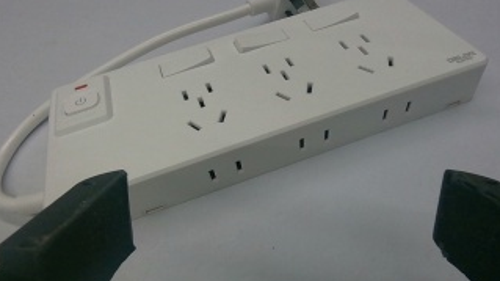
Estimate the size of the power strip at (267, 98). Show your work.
Physical span ≈ 20.8 cm
Endpoints: (48, 168), (459, 38)
Span in pixels = sqrt((459 - 48)^2 + (168 - 38)^2) = 431 px
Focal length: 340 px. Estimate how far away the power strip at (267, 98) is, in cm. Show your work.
Distance = focal length * physical span / span in pixels = 340 * 20.8 / 431 = 16.4 cm
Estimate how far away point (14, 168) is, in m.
0.188
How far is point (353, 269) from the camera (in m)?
0.131
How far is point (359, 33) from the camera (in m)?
0.185
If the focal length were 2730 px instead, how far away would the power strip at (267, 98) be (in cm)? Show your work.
Distance = focal length * physical span / span in pixels = 2730 * 20.8 / 431 = 131.7 cm
